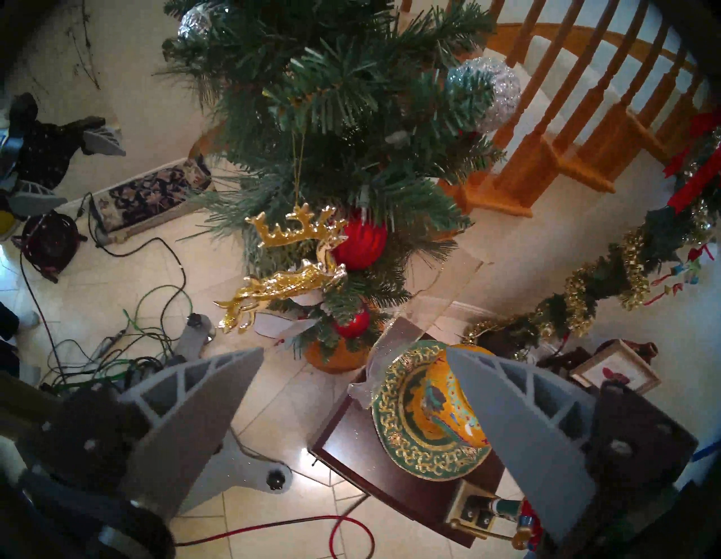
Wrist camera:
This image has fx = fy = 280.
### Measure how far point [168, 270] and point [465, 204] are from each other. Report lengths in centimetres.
134.6 cm

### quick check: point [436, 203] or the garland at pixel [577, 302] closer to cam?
point [436, 203]

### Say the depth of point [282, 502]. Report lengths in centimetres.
88.1 cm

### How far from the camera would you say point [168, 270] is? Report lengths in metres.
1.270 m

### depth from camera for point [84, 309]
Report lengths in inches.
42.2 in

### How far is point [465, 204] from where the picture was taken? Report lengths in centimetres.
79.8 cm

